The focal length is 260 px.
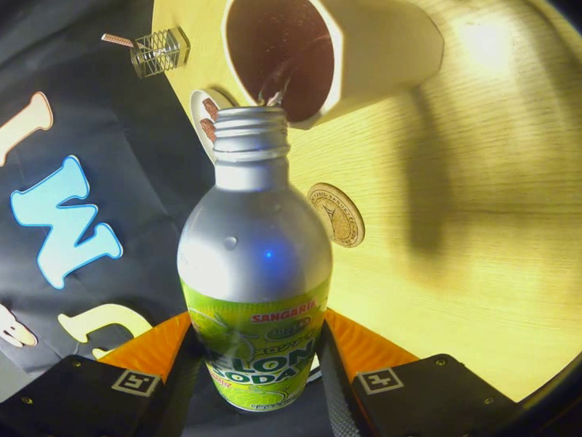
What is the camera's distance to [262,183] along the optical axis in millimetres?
90

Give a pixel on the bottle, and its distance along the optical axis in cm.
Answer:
[254, 263], 8.3 cm

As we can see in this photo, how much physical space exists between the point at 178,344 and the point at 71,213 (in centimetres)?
72.0

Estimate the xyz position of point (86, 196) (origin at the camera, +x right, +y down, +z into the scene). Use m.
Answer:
(-0.560, -0.064, 0.563)

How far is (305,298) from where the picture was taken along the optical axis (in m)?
0.093

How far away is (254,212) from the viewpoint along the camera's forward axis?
0.087 meters

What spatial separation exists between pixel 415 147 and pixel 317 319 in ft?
0.609

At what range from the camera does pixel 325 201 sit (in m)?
0.358

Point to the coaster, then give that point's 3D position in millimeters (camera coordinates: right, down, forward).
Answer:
(336, 214), at (63, -6, 358)

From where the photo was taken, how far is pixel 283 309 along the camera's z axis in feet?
0.292

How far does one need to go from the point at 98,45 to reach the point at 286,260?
39.20 inches

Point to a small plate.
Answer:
(201, 114)

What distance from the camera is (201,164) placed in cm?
69.2

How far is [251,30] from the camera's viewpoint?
0.420 feet

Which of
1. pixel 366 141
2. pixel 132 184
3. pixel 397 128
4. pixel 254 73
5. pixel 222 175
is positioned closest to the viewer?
pixel 222 175

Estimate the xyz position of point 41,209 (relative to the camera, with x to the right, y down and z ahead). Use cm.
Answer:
(-71.2, -2.0, 49.8)

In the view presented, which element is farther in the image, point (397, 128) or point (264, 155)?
point (397, 128)

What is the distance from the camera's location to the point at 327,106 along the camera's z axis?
112 millimetres

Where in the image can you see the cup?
[332,46]

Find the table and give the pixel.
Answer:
(508, 231)

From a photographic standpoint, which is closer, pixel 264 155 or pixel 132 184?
pixel 264 155

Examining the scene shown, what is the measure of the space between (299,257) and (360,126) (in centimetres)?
20.1
